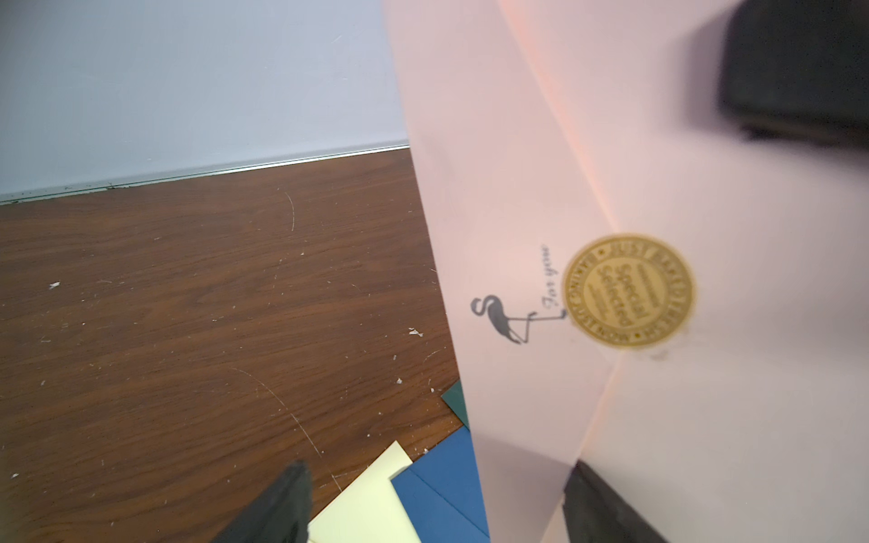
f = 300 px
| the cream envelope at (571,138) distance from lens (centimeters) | 6 |
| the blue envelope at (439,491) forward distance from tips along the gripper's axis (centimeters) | 9 |
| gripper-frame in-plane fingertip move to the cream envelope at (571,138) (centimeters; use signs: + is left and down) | (-3, -9) |
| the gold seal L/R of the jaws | right |
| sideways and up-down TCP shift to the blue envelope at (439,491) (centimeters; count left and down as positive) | (+0, +16) |
